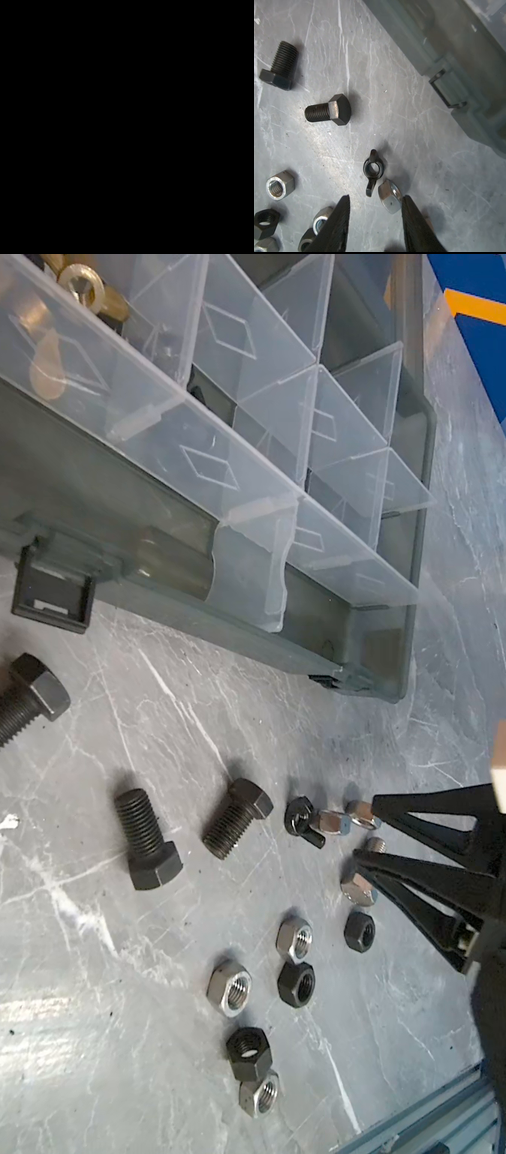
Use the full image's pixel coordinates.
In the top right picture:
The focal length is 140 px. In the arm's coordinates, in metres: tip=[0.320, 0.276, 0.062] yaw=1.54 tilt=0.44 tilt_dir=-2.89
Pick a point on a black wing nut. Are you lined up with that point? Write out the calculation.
Black wing nut: pixel (372, 169)
Where the gripper would land: (379, 176)
Error right in the picture ≈ -0.007 m
Error up in the picture ≈ 0.005 m
Picture right, in the arm's axes = (cos(yaw), sin(yaw)) = (cos(1.54), sin(1.54)) = (0.031, 1.000)
Picture up, in the arm's axes = (-sin(yaw), cos(yaw)) = (-1.000, 0.031)
Move = error right * picture right + error up * picture up = -0.007 * (0.031, 1.000) + 0.005 * (-1.000, 0.031) = (-0.005, -0.007) m
New position = tip + move = (0.320, 0.276) + (-0.005, -0.007) = (0.315, 0.269) m
Length of the move = sqrt((-0.005)^2 + (-0.007)^2) = 0.009 m
Lined up (within 0.02 m)? 0.009 < 0.02, so yes
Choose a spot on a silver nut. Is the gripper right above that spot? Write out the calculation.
Silver nut: pixel (389, 199)
Where the gripper would land: (379, 176)
Error right in the picture ≈ 0.009 m
Error up in the picture ≈ -0.012 m
Picture right, in the arm's axes = (cos(yaw), sin(yaw)) = (cos(1.54), sin(1.54)) = (0.031, 1.000)
Picture up, in the arm's axes = (-sin(yaw), cos(yaw)) = (-1.000, 0.031)
Move = error right * picture right + error up * picture up = 0.009 * (0.031, 1.000) + (-0.012) * (-1.000, 0.031) = (0.012, 0.009) m
New position = tip + move = (0.320, 0.276) + (0.012, 0.009) = (0.332, 0.285) m
Length of the move = sqrt(0.012^2 + 0.009^2) = 0.015 m
Lined up (within 0.02 m)? 0.015 < 0.02, so yes
